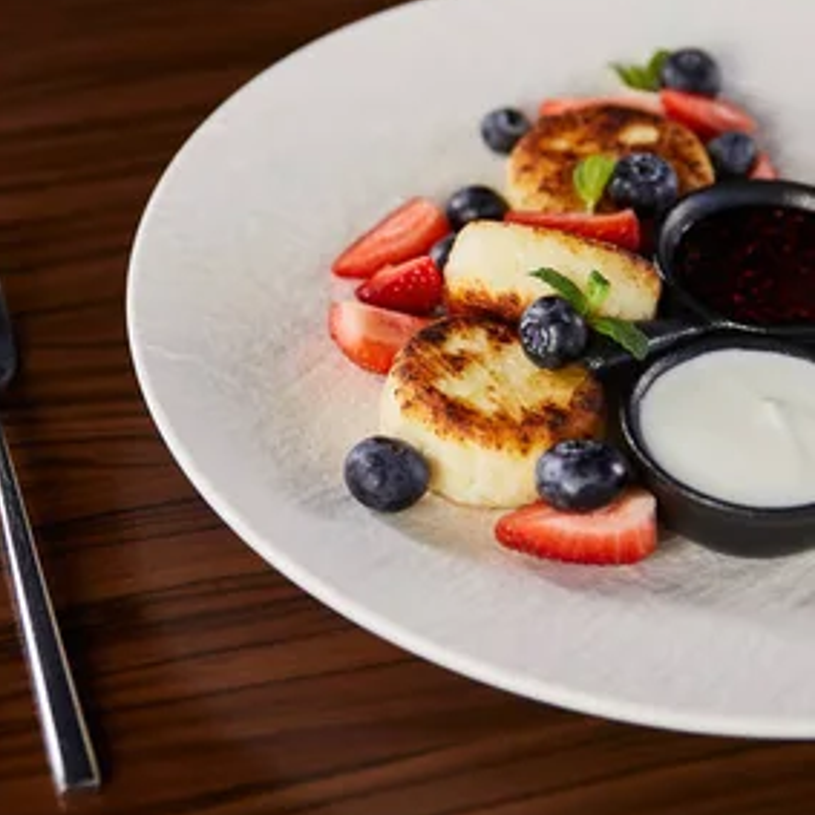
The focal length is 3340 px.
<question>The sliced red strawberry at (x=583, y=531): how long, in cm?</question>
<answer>4.2 cm</answer>
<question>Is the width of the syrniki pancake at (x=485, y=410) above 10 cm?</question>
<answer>no</answer>
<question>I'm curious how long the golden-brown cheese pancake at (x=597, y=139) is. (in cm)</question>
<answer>5.9 cm</answer>
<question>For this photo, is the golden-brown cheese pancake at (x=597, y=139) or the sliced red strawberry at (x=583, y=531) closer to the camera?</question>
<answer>the sliced red strawberry</answer>
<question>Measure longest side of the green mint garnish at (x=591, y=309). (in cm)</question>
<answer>3.7 cm</answer>
